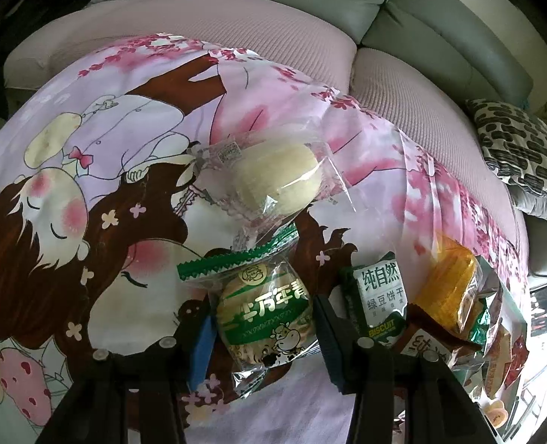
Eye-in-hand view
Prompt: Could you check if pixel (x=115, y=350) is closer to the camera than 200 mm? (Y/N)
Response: Y

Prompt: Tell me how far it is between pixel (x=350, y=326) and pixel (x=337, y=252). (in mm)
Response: 80 mm

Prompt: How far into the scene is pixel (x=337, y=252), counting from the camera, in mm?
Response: 161 mm

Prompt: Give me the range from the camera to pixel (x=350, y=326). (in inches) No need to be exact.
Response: 3 in

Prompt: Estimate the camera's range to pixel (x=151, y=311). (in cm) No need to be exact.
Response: 11 cm

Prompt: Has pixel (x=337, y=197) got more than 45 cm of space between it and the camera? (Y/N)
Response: N

